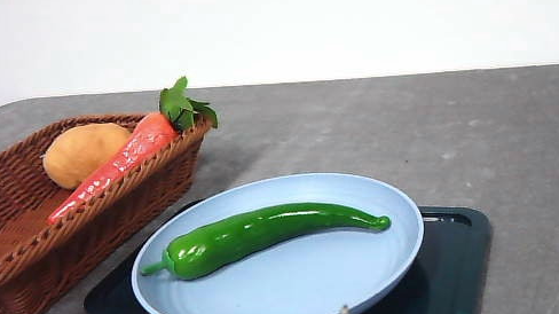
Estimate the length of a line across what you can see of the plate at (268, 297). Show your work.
Real span ≈ 18.7 cm
Opposite edges: (135, 295), (422, 223)
Span in pixels = sqrt((422 - 135)^2 + (295 - 223)^2) = 296 px
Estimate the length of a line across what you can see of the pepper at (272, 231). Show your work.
Real span ≈ 14.8 cm
Opposite edges: (158, 261), (358, 209)
Span in pixels = sqrt((358 - 158)^2 + (261 - 209)^2) = 207 px
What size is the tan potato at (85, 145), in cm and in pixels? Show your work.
Real span ≈ 7.9 cm
Opposite edges: (49, 176), (112, 123)
Span in pixels = sqrt((112 - 49)^2 + (176 - 123)^2) = 82 px
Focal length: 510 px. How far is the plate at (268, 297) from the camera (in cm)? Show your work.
Depth = focal length * real span / span in pixels = 510 * 18.7 / 296 = 32.2 cm
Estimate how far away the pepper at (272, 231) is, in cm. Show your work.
Depth = focal length * real span / span in pixels = 510 * 14.8 / 207 = 36.5 cm
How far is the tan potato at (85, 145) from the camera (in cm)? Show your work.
Depth = focal length * real span / span in pixels = 510 * 7.9 / 82 = 49.1 cm
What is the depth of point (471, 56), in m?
0.716
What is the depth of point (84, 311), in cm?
37.2
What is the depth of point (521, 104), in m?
0.583
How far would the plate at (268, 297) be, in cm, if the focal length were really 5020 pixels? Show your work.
Depth = focal length * real span / span in pixels = 5020 * 18.7 / 296 = 317.1 cm
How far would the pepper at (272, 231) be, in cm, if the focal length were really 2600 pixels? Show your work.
Depth = focal length * real span / span in pixels = 2600 * 14.8 / 207 = 185.9 cm
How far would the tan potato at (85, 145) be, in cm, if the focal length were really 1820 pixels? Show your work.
Depth = focal length * real span / span in pixels = 1820 * 7.9 / 82 = 175.3 cm
